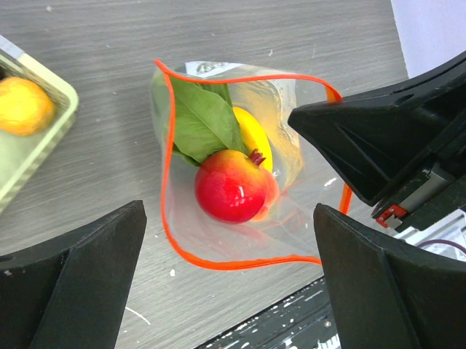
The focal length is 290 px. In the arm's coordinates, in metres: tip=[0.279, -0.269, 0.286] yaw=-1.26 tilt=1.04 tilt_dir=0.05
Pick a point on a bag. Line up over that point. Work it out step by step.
Bag: at (211, 247)
Where the gripper would land: (153, 205)
Offset right in the image ~ 0.084 m
Offset up in the image ~ -0.060 m
Image right, in the arm's axes = (cos(yaw), sin(yaw)) = (cos(-1.26), sin(-1.26)) = (0.306, -0.952)
Image up, in the arm's axes = (-sin(yaw), cos(yaw)) = (0.952, 0.306)
Move = offset right * image right + offset up * image up = 0.084 * (0.306, -0.952) + (-0.060) * (0.952, 0.306) = (-0.031, -0.098) m
Target = tip + move = (0.279, -0.269) + (-0.031, -0.098) = (0.248, -0.367) m
Length of the move = sqrt((-0.031)**2 + (-0.098)**2) = 0.103 m
Already lined up (within 0.02 m)? 0.103 >= 0.02, so no
